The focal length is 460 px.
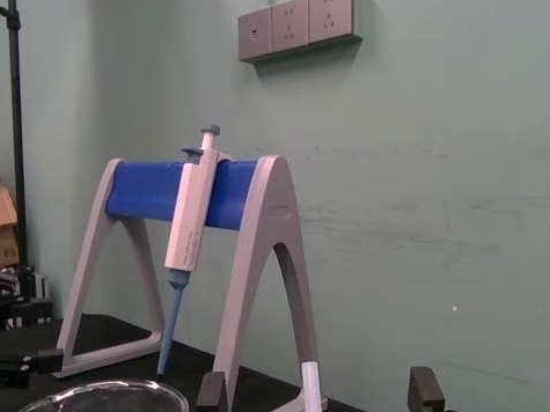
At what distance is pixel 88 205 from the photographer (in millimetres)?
1448

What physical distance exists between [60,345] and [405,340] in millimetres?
517

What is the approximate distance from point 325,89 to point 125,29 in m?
0.706

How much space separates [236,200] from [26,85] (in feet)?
5.290

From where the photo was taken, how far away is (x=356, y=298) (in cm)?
80.2

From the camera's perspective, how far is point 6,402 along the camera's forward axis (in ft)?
1.680

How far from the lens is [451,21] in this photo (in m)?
0.674

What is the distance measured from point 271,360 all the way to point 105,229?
1.635 ft

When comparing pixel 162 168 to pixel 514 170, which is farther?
pixel 514 170

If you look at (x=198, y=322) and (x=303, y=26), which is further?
(x=198, y=322)

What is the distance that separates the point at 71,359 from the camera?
1.890 ft

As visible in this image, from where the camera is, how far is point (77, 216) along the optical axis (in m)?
1.503

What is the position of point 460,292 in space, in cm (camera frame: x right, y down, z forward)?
(28.1, 13.1, 67.6)

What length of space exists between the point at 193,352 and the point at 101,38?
1.045 metres

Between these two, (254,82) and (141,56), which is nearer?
(254,82)

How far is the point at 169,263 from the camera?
43.3cm

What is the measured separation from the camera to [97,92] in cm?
137.0

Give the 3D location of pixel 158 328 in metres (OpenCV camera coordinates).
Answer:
(-0.177, 0.186, 0.689)

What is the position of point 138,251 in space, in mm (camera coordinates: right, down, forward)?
(-192, 65, 646)

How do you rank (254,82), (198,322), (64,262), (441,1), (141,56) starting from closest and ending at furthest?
(441,1) → (254,82) → (198,322) → (141,56) → (64,262)

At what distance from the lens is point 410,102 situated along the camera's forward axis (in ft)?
2.367

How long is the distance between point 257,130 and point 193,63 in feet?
0.856

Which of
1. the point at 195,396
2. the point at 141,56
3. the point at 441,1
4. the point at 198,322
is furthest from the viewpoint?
the point at 141,56
